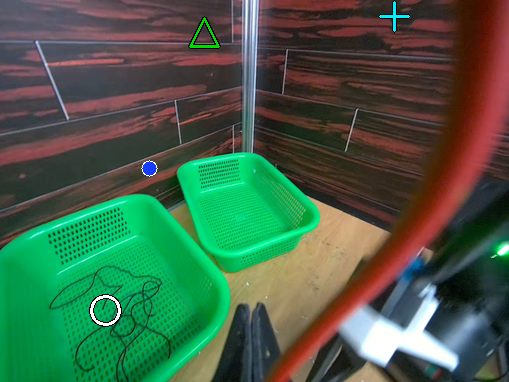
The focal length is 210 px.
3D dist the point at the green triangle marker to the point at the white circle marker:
24.1 in
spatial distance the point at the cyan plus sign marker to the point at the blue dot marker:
24.9 in
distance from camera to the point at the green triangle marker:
21.3 in
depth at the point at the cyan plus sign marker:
17.9 in
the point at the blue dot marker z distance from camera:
21.4 in
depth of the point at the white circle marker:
14.5 in
